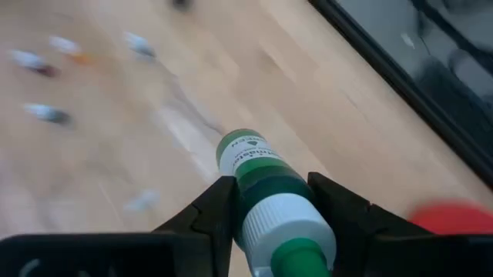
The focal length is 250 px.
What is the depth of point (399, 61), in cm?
38.0
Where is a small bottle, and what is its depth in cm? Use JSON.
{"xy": [285, 238], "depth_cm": 6.9}
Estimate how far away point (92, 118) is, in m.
0.358
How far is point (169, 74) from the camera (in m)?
0.374
